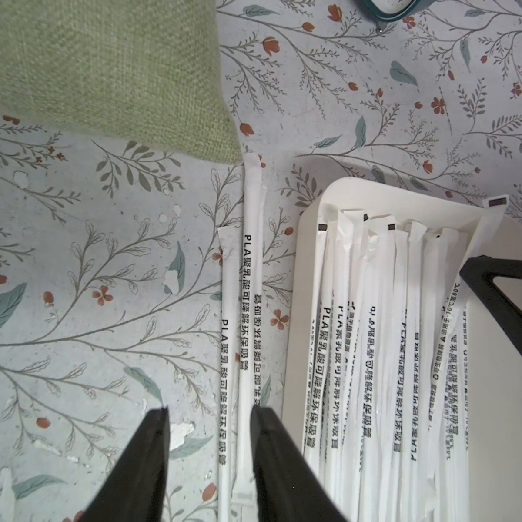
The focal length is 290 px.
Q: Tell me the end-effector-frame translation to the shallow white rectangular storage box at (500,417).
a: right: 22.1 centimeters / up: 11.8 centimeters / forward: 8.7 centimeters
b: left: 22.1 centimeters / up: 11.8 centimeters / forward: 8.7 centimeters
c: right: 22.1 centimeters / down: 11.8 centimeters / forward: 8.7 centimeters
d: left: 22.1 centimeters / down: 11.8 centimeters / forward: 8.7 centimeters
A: c: right: 22.1 centimeters / down: 11.8 centimeters / forward: 8.7 centimeters
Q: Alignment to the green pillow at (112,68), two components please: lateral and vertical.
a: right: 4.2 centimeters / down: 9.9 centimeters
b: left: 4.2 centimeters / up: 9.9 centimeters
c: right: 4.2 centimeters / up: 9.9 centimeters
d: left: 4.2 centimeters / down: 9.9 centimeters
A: b: left: 4.2 centimeters / up: 9.9 centimeters
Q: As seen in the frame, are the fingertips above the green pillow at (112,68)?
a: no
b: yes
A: a: no
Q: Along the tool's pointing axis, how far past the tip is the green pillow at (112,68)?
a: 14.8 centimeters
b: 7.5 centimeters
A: b: 7.5 centimeters
